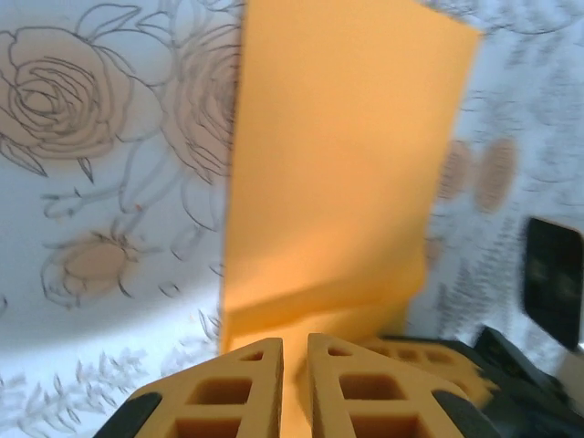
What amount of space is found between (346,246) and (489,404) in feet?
0.223

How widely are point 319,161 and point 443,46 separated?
0.069 m

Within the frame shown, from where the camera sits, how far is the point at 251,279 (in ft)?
0.378

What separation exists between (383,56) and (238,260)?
0.270 ft

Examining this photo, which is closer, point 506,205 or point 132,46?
point 132,46

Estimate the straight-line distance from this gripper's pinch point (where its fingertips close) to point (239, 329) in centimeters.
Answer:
3.1

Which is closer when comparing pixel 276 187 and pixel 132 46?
pixel 132 46

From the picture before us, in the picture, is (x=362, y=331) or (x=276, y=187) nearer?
(x=276, y=187)

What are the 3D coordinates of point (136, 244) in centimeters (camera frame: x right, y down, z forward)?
(-3.9, 0.6, 9.2)

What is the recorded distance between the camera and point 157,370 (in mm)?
106

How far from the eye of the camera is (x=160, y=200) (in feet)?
0.301

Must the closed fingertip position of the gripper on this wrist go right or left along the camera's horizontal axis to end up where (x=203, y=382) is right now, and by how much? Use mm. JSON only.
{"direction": "left", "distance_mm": 19}

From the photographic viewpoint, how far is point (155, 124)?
8.6 centimetres

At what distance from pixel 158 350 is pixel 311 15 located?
0.346 ft

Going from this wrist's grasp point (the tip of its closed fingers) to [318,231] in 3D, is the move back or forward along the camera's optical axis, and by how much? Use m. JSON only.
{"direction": "forward", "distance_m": 0.032}

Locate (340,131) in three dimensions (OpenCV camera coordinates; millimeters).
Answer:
(17, -29, 118)

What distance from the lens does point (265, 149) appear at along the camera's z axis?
0.342 ft

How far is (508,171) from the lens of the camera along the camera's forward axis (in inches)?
7.42

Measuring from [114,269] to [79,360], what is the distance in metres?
0.026

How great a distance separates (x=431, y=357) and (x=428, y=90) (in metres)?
0.105

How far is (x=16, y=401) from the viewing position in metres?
0.087

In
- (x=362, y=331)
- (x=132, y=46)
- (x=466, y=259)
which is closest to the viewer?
(x=132, y=46)

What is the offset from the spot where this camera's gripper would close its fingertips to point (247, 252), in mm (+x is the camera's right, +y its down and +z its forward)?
(-14, -25, 18)

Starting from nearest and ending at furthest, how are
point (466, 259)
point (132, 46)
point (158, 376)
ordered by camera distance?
point (132, 46) < point (158, 376) < point (466, 259)

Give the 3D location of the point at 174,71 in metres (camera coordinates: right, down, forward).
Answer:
(-0.027, -0.035, 0.085)

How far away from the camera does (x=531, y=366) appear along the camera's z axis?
145mm

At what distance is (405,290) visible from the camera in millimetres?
162
